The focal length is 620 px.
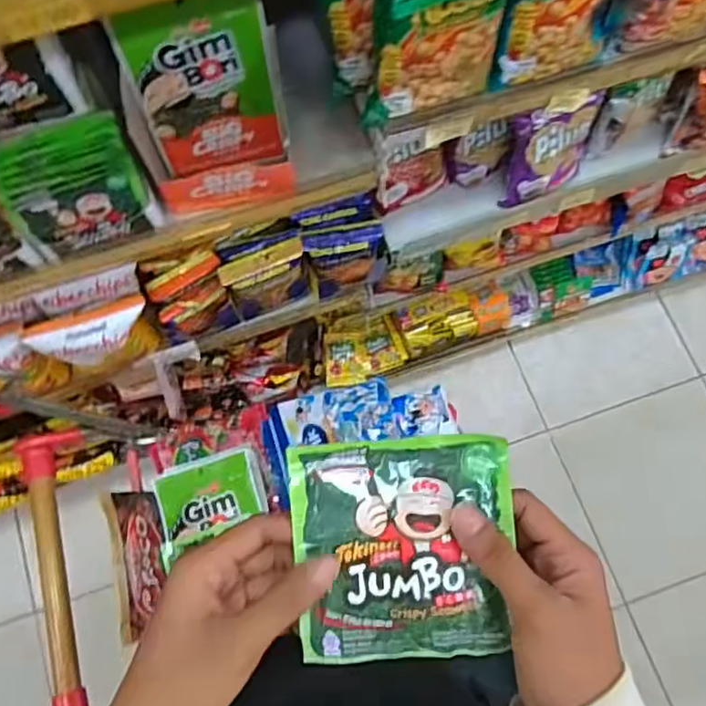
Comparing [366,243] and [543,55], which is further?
[366,243]

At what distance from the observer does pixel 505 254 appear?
3.636 ft

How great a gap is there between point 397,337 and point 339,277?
407mm

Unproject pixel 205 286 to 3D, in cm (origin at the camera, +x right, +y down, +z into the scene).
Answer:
(-20.5, -9.2, 86.1)

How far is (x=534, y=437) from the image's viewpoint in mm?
1430

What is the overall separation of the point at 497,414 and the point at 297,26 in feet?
3.109

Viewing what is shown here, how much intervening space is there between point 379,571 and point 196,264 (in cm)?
61.9

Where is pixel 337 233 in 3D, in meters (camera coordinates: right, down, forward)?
(-0.021, -0.165, 0.867)

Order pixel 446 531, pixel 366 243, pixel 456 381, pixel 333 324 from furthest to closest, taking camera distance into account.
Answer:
pixel 456 381 > pixel 333 324 > pixel 366 243 > pixel 446 531

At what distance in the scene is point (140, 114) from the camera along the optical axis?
0.593 meters

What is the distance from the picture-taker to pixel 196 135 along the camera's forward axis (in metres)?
0.646

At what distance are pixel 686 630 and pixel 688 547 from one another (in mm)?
181

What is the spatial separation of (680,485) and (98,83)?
1.474 metres

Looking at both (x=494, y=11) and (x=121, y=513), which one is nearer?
(x=494, y=11)

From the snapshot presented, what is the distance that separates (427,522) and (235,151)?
1.631 ft

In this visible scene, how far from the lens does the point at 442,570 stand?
32.8cm

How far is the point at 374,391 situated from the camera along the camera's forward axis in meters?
0.826

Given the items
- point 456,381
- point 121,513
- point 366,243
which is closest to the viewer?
point 121,513

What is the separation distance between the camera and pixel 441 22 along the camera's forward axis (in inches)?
21.60

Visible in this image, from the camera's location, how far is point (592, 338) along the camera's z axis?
1.592 meters

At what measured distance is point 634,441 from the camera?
5.066ft

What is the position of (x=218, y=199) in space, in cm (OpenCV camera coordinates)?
(-14.5, -16.4, 66.7)

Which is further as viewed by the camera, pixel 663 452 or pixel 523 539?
pixel 663 452
